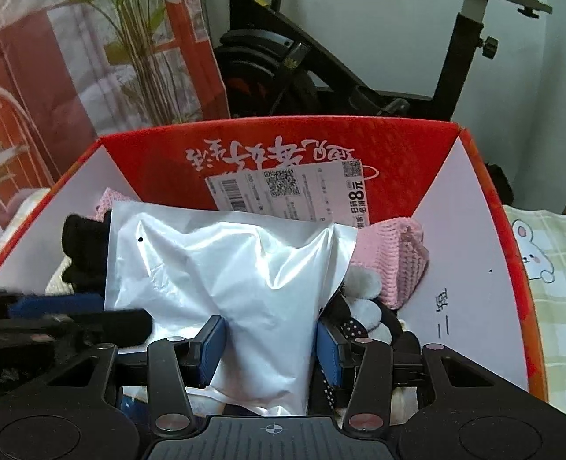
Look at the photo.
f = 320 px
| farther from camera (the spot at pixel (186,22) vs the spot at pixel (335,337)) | The spot at pixel (186,22). |
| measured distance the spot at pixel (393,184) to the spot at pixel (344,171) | 4cm. |
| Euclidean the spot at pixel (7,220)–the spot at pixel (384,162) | 62cm. |
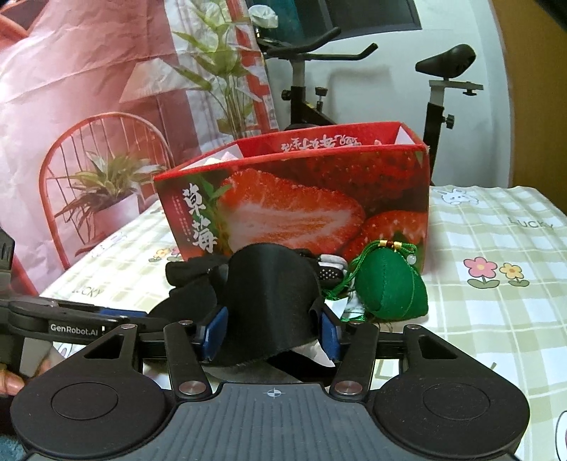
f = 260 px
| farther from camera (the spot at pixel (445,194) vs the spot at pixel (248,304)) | The spot at pixel (445,194). |
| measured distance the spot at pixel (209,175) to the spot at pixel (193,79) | 68cm. |
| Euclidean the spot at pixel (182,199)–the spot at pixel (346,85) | 120cm. |
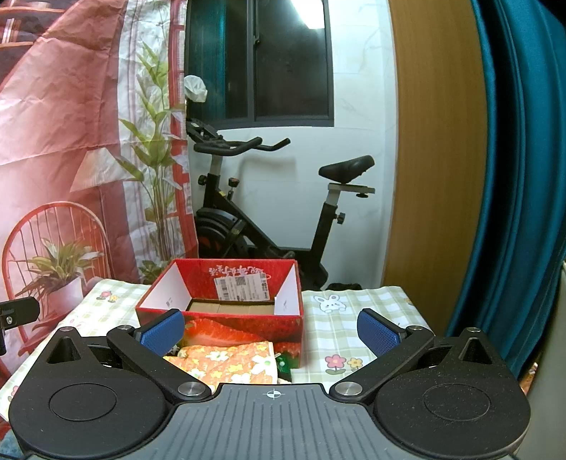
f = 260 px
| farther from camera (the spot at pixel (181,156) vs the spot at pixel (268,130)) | The spot at pixel (268,130). |
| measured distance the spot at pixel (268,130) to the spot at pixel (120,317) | 121cm. |
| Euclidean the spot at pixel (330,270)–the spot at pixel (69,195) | 136cm. |
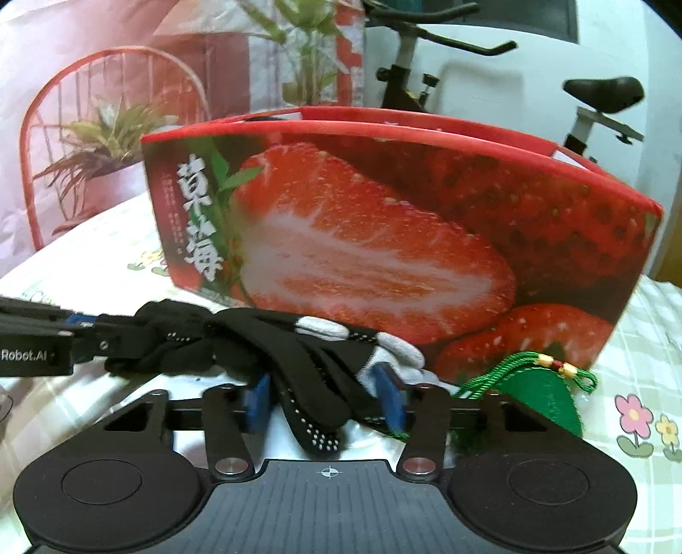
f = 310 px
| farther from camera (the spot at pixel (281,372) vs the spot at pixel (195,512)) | The spot at pixel (281,372). |
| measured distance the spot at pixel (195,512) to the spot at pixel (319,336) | 12cm. |
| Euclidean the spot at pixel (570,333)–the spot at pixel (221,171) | 20cm. |
